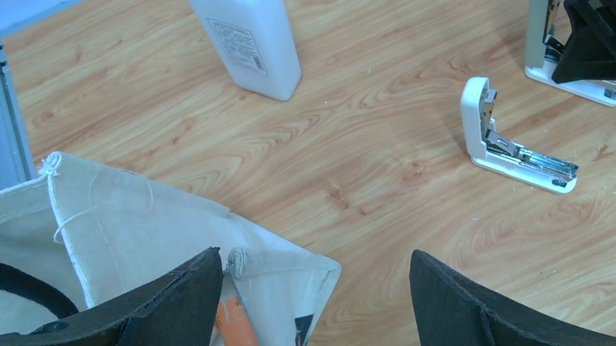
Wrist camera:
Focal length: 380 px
the stapler located at (502, 156) lateral side vs the fingertips: right
the white bottle lateral side vs the fingertips: left
the cloth bag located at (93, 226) lateral side vs the fingertips: left
the cloth bag ahead of fingertips along the tool axis: 3.0 centimeters
remaining stroke from the fingertips to the white bottle: 25.1 centimeters
